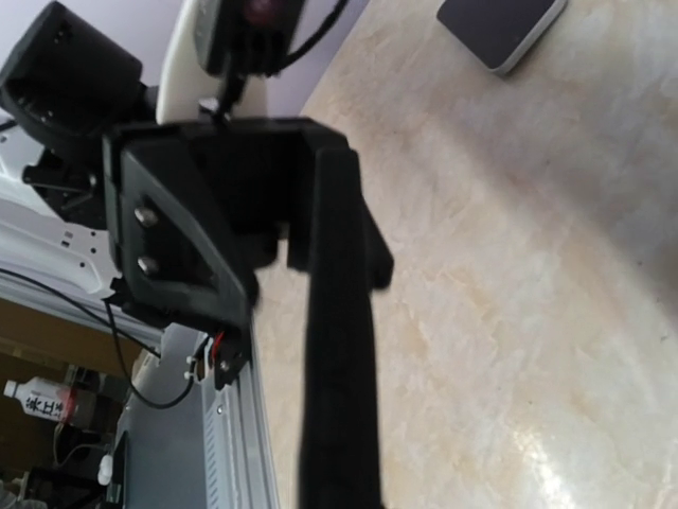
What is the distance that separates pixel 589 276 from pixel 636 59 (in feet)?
0.395

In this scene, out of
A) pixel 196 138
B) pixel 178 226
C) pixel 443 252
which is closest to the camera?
pixel 178 226

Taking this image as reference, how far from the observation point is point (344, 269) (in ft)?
0.343

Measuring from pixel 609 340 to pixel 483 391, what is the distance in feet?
0.250

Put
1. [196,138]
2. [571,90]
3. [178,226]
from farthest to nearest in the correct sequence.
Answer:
[571,90] → [196,138] → [178,226]

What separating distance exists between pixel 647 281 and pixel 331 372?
0.614 ft

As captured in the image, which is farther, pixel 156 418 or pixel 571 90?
pixel 156 418

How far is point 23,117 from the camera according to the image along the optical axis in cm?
23.7

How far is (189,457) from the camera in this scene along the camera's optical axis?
59.2 cm

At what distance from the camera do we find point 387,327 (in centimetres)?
36.7

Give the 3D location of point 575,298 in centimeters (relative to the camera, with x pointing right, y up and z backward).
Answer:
(11.5, -2.1, -24.3)

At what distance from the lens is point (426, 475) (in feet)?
0.934

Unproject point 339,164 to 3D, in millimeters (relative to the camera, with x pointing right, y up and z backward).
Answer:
(2, 23, -140)

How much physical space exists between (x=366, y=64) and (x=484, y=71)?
0.221 metres

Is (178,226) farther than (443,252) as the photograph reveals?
No

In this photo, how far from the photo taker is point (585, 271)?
0.243 meters

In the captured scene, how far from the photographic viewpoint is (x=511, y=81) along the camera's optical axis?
34.0 cm

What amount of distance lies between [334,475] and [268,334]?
473mm

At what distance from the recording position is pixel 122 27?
2.043ft

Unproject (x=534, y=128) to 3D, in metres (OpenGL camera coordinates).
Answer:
(0.120, 0.075, -0.307)

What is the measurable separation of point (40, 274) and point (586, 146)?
30.87 inches

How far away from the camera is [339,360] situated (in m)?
0.086

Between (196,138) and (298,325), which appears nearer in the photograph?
(196,138)
